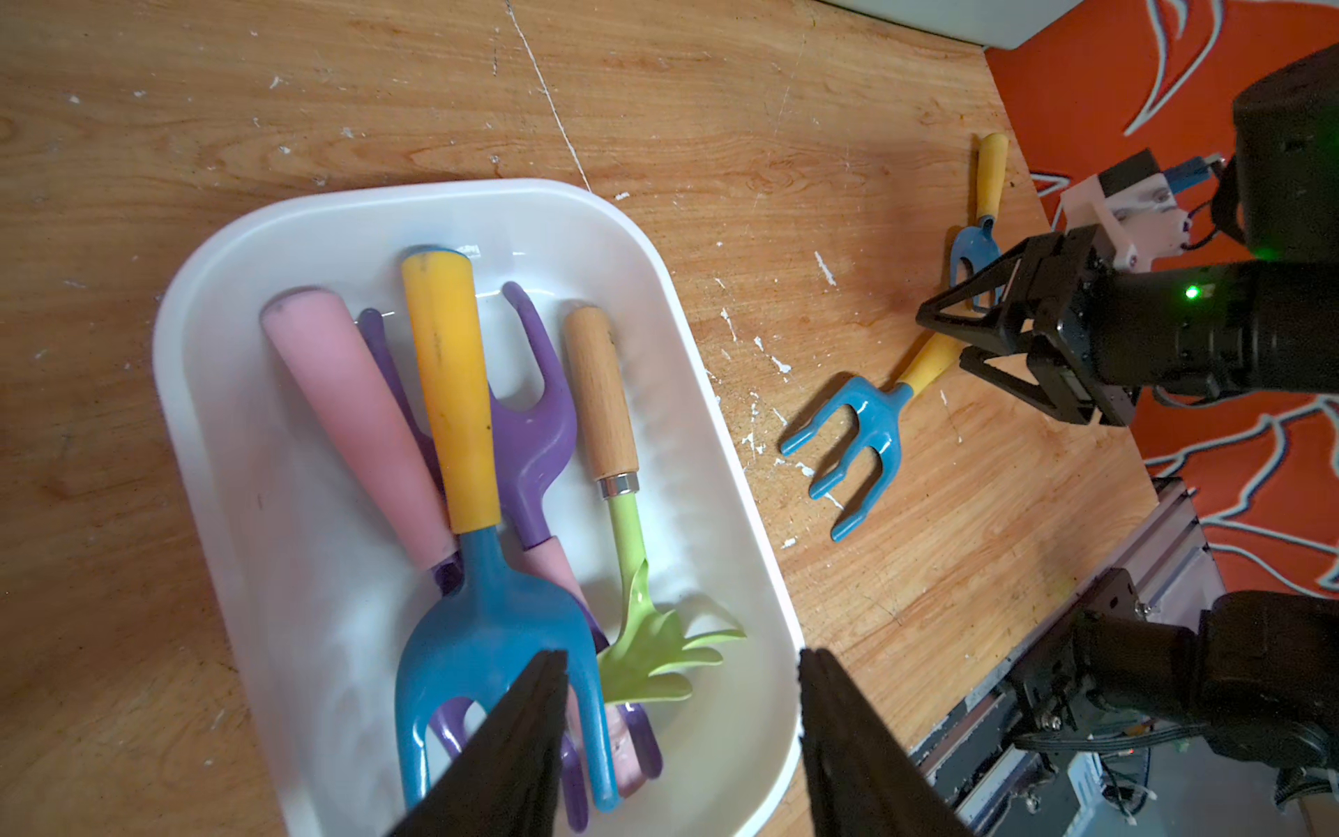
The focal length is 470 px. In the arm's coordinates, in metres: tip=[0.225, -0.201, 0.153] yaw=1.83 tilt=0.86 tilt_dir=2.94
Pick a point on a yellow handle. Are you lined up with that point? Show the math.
Yellow handle: at (439, 274)
Going straight down, the gripper lands at: (565, 617)
Gap right in the picture ≈ -0.056 m
Gap up in the picture ≈ 0.116 m
Picture right, in the arm's axes = (cos(yaw), sin(yaw)) = (cos(1.83), sin(1.83)) = (-0.256, 0.967)
Picture up, in the arm's axes = (-sin(yaw), cos(yaw)) = (-0.967, -0.256)
Move = gap right · picture right + gap up · picture up = -0.056 · (-0.256, 0.967) + 0.116 · (-0.967, -0.256) = (-0.098, -0.084) m
Goal = tip + move = (0.225, -0.201) + (-0.098, -0.084) = (0.127, -0.285) m
Distance to move = √((-0.098)² + (-0.084)²) = 0.129 m
Lined up (within 0.02 m)? 0.129 ≥ 0.02, so no
